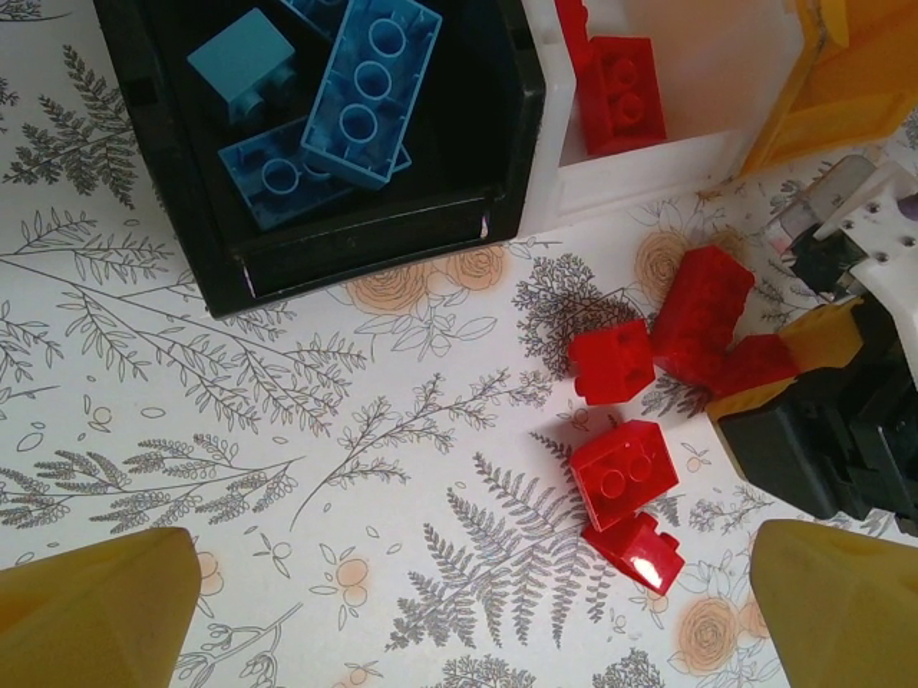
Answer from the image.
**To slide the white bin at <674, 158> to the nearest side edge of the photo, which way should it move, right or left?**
right

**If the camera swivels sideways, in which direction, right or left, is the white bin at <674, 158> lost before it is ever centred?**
left

